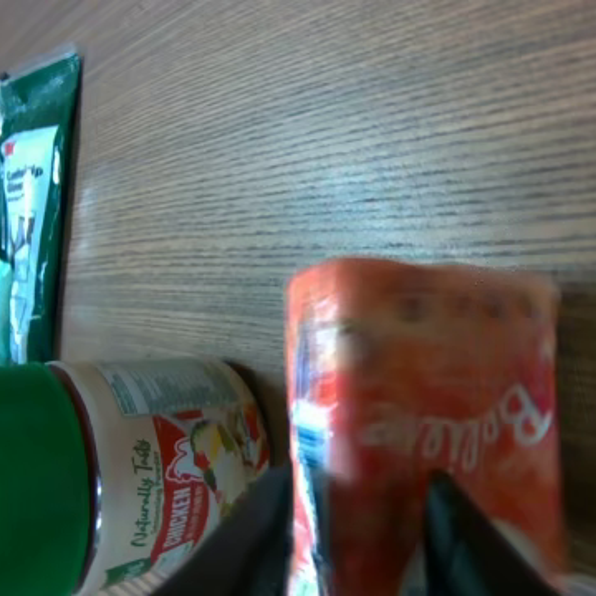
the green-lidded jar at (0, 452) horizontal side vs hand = left
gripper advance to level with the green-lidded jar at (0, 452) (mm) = 23
